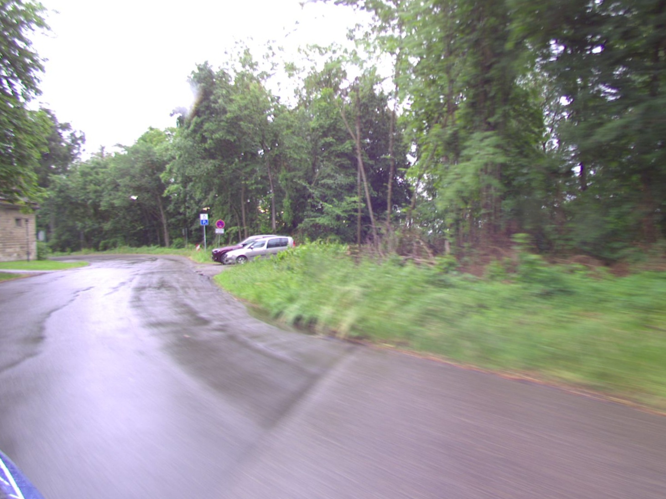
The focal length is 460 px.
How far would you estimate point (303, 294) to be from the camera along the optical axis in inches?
419

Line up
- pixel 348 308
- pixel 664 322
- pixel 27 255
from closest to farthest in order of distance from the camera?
pixel 664 322 < pixel 348 308 < pixel 27 255

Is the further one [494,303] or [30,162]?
[30,162]

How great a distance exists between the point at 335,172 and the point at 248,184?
10.8 m

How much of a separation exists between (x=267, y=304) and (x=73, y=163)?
76.3 metres

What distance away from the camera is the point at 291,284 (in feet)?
41.6

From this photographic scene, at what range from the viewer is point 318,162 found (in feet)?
150

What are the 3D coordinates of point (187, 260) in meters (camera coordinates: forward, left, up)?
(40.12, 12.39, -0.92)

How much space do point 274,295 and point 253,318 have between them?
1.13m

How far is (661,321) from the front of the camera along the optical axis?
5.51 meters

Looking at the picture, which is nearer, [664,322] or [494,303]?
[664,322]

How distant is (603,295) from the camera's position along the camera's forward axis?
22.0ft

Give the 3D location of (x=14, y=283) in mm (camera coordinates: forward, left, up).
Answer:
(21674, 14322, -1491)

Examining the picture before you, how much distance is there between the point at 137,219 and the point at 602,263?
213ft

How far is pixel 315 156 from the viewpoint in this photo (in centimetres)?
4671

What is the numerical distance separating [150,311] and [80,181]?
6132cm

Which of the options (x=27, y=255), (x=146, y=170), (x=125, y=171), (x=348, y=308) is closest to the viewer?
(x=348, y=308)

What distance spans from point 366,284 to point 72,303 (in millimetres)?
9228

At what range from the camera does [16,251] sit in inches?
1576

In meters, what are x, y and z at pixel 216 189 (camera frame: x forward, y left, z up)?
(45.11, 11.24, 5.73)

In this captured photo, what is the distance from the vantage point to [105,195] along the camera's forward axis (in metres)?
60.2

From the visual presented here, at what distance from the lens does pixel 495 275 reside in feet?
34.2

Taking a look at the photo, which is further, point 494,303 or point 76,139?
point 76,139
